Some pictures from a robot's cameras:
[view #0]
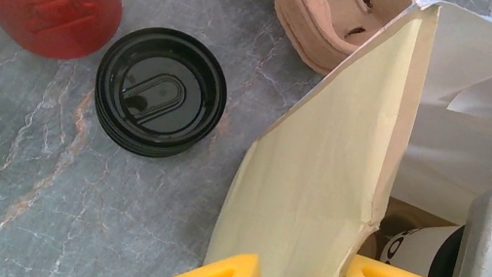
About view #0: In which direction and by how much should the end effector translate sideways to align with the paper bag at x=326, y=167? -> Right: 0.3 inches
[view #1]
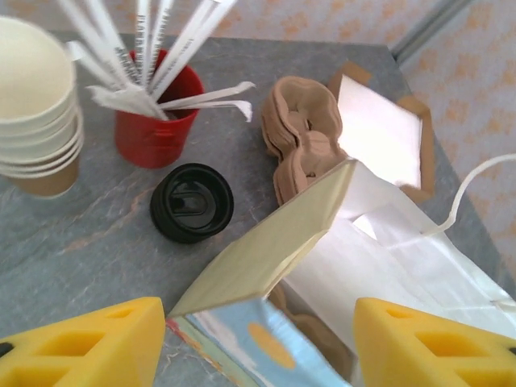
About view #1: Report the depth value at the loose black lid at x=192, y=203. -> 14.9 inches
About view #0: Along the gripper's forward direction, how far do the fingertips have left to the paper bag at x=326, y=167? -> 0.8 inches
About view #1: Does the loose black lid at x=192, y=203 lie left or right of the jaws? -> Left
